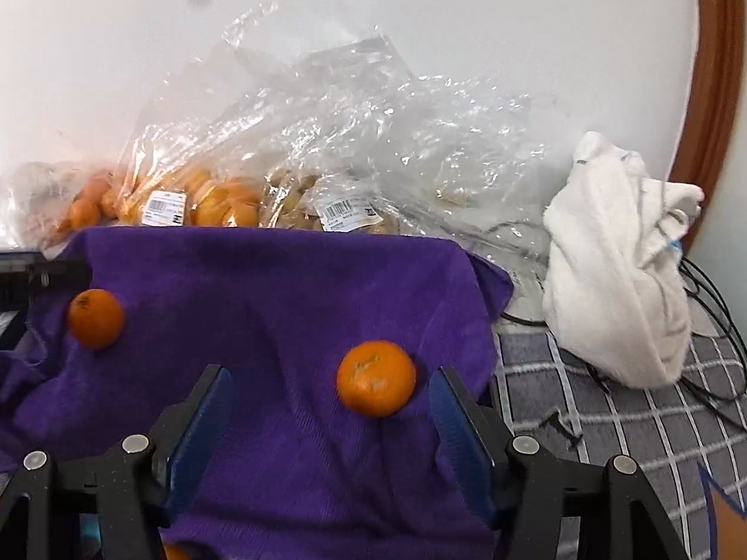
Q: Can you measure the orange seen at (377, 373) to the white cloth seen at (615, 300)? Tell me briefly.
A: Estimated: 6.1 inches.
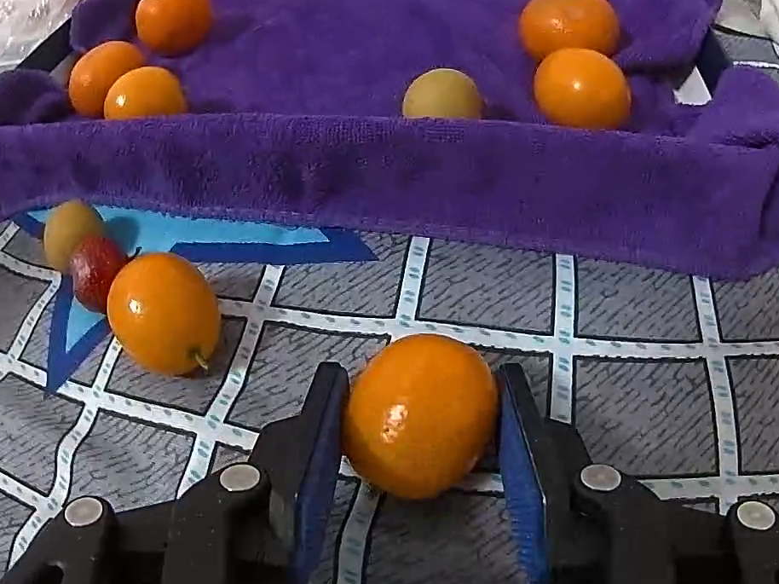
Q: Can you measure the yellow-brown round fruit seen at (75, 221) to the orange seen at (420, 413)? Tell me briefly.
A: Estimated: 5.3 inches.
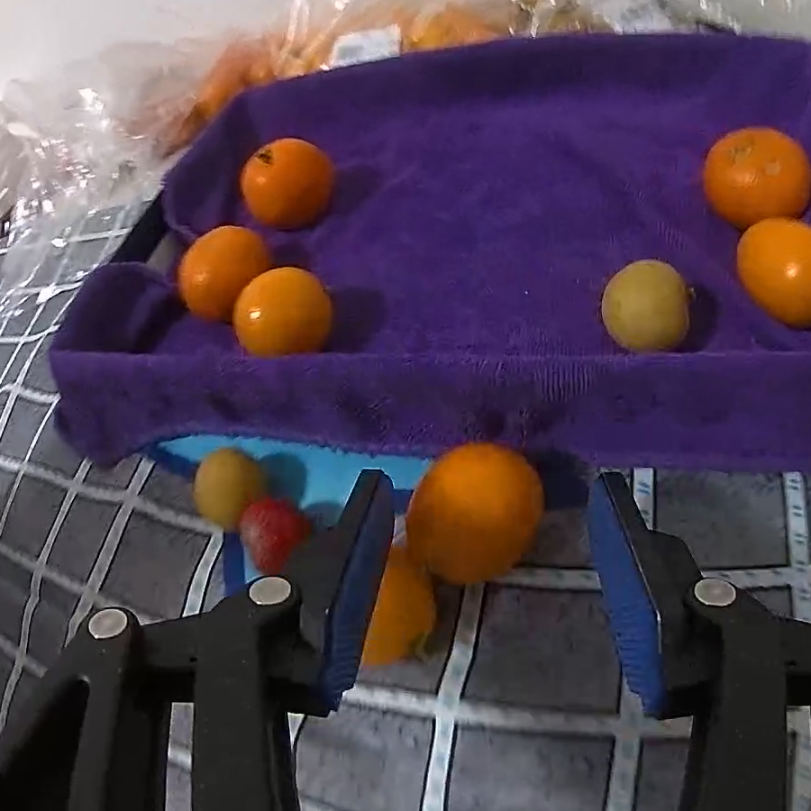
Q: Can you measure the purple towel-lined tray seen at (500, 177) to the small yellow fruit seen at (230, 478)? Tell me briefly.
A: Estimated: 6.4 inches.
